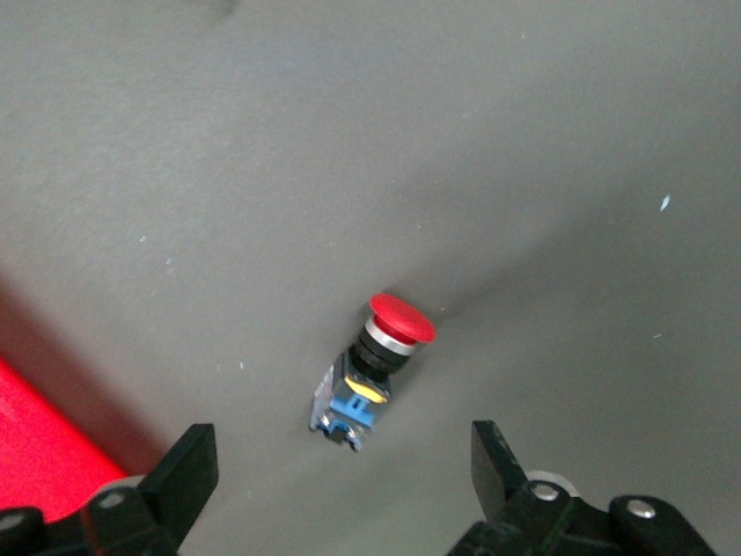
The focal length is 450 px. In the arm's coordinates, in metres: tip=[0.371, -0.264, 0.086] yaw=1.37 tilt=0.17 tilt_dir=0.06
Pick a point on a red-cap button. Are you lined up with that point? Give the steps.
Red-cap button: pixel (371, 377)
Spot straight below the gripper: (347, 368)
Error right in the picture ≈ 0.012 m
Error up in the picture ≈ -0.006 m
Picture right, in the arm's axes = (cos(yaw), sin(yaw)) = (cos(1.37), sin(1.37)) = (0.199, 0.980)
Picture up, in the arm's axes = (-sin(yaw), cos(yaw)) = (-0.980, 0.199)
Move = error right × picture right + error up × picture up = 0.012 × (0.199, 0.980) + (-0.006) × (-0.980, 0.199) = (0.008, 0.011) m
Goal = tip + move = (0.371, -0.264) + (0.008, 0.011) = (0.379, -0.253) m
Distance to move = √(0.008² + 0.011²) = 0.014 m
Lined up (within 0.02 m)? 0.014 < 0.02, so yes
